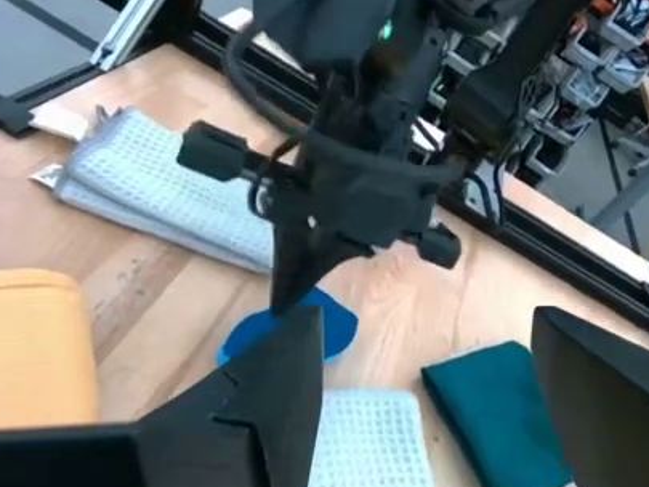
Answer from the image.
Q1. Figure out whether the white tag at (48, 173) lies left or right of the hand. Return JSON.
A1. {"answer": "left"}

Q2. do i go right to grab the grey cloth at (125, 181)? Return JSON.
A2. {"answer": false}

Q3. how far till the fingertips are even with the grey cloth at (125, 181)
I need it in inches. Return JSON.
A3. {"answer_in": 11.2}

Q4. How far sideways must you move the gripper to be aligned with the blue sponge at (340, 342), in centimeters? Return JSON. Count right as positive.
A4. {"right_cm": -4.8}

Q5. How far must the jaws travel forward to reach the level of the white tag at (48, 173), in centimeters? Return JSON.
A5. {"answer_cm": 28.6}

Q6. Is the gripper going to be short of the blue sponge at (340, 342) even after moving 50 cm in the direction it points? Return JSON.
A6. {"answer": false}

